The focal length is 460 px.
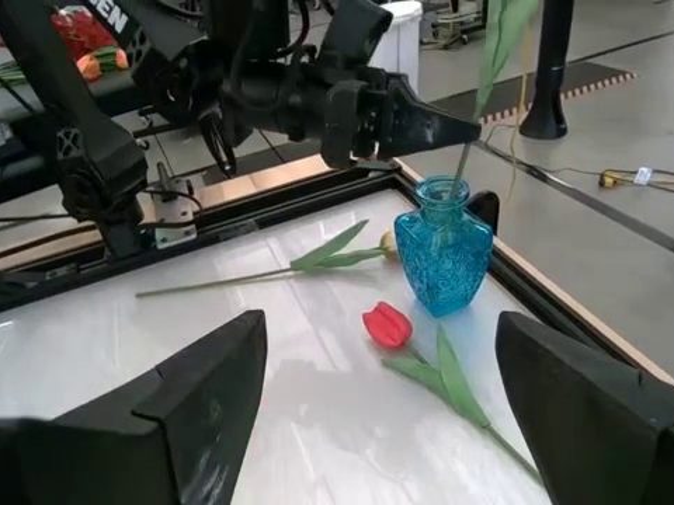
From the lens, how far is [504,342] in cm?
10.1

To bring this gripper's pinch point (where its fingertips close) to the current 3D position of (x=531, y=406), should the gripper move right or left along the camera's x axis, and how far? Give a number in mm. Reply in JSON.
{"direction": "right", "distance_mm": 27}

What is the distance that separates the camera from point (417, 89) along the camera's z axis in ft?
11.594

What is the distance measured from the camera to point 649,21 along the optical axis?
3.957 metres

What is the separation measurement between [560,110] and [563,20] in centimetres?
49.7

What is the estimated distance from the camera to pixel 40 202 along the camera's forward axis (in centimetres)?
78.2

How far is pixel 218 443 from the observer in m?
0.076

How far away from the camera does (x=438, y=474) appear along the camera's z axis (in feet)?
1.060

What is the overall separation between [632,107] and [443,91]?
1249 millimetres

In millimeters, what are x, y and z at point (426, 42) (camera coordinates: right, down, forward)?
(888, -2090, 4536)

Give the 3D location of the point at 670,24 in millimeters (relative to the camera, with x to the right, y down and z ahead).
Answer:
(2822, -1931, 3809)

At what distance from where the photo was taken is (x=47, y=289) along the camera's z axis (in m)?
0.551

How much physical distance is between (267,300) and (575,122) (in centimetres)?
278.7

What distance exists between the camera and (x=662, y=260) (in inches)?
65.86

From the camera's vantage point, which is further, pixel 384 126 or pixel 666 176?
pixel 666 176

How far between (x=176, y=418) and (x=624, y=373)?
69 mm

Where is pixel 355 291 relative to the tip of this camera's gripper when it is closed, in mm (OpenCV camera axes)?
(9, 22, 381)

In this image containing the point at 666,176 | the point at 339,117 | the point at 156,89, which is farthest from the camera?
the point at 666,176

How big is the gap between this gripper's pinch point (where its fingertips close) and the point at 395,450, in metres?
0.269

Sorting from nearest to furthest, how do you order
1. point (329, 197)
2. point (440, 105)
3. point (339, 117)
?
1. point (339, 117)
2. point (329, 197)
3. point (440, 105)

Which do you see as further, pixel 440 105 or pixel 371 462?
pixel 440 105

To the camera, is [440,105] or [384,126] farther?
[440,105]

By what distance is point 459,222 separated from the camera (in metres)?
0.385

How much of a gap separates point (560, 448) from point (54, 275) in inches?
24.33

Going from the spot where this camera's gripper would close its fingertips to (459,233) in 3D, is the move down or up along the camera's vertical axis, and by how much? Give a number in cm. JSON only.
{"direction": "up", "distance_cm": 3.5}

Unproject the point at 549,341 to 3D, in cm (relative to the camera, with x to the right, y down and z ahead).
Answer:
(4.1, 1.7, 8.7)

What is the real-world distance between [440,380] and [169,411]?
0.345m
